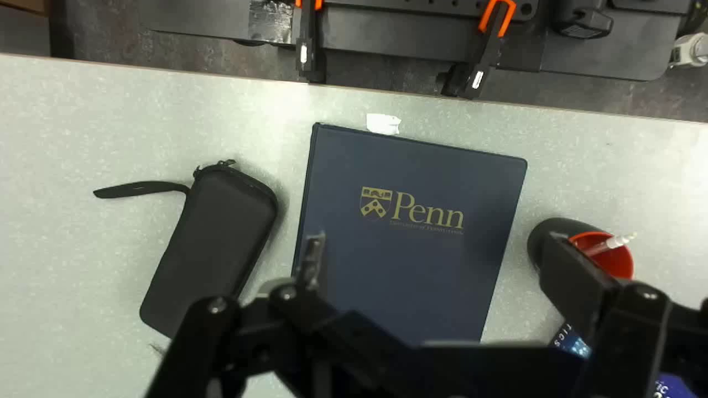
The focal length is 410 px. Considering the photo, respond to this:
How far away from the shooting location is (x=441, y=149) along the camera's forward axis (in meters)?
0.48

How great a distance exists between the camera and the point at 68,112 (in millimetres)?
505

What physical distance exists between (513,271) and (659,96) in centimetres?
104.4

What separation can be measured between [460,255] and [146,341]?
0.45 metres

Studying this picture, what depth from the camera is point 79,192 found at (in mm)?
530

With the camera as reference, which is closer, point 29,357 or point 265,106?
point 265,106

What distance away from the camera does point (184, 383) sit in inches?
3.25

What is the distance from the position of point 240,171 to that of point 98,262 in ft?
0.79

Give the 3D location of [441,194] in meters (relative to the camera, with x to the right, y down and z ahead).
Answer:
(0.103, -0.007, 0.493)

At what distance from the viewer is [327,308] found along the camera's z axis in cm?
10.7

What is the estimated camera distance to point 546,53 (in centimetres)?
45.8

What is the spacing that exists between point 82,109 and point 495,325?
1.964ft

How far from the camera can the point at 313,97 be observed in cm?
48.7

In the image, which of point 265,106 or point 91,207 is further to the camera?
point 91,207

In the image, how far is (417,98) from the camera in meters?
0.48

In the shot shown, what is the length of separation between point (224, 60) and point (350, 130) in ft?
3.00

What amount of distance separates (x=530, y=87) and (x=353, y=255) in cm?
92.9

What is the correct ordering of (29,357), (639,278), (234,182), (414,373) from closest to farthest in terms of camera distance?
(414,373) → (234,182) → (639,278) → (29,357)

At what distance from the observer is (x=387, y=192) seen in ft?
1.60

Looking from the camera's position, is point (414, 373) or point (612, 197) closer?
point (414, 373)

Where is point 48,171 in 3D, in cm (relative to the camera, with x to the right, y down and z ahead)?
(-39.7, -3.8, 52.4)

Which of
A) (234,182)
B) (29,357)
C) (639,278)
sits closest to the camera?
(234,182)

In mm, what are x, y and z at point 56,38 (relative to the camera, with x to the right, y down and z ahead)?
(-904, -489, 1226)
